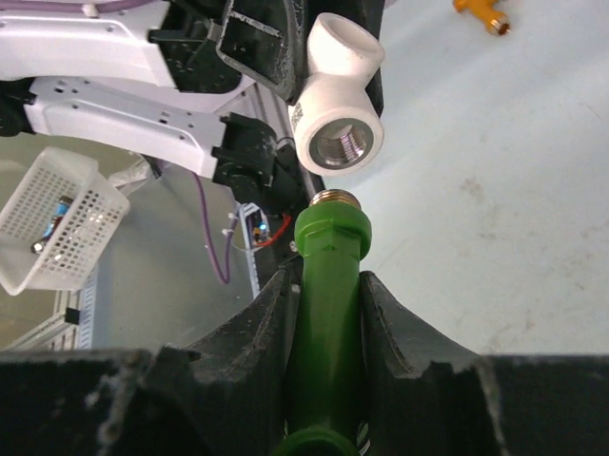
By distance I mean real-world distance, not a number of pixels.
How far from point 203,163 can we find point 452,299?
0.313 m

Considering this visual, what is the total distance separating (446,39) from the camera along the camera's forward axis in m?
0.574

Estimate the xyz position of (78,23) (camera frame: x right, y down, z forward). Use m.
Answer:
(-0.187, -0.170, 0.348)

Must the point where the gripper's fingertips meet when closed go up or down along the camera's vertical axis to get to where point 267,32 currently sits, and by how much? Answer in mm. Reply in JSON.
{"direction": "up", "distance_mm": 116}

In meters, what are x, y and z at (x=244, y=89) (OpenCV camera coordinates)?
(-0.115, -0.268, 0.798)

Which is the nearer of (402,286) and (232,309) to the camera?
(402,286)

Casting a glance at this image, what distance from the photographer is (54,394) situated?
3.3cm

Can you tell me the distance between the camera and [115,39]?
13.40 inches

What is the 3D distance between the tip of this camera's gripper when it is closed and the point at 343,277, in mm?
23

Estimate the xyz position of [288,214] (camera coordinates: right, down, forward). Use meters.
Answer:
(-0.021, -0.019, 0.569)

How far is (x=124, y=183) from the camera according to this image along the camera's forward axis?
87.6cm

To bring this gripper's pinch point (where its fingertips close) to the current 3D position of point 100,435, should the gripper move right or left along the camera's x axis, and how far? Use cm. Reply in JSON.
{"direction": "left", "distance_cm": 2.4}

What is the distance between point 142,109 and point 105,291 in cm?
42.6

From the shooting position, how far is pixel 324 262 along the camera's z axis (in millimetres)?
131

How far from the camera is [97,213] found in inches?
30.80

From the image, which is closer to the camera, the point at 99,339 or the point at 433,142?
the point at 433,142

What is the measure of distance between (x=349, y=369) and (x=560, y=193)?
1.285 feet

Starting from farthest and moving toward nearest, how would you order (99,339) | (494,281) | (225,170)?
(99,339)
(225,170)
(494,281)

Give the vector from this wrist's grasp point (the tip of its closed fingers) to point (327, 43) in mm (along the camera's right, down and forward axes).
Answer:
(2, -95, 20)

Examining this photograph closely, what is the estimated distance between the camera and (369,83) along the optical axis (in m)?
0.189

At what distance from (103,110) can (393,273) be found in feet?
1.185

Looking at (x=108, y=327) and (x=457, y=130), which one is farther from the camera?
(x=108, y=327)

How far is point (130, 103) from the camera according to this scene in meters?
0.460

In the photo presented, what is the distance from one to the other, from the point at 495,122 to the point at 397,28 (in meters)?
0.267

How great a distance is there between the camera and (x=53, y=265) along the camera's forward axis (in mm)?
741

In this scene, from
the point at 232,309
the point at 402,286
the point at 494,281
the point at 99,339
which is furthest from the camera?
the point at 99,339

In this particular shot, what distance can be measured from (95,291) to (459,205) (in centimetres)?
66.2
